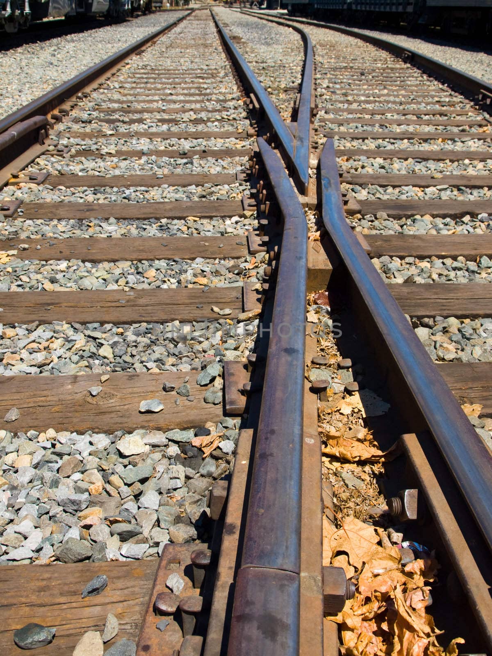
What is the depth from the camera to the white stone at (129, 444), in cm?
175.6
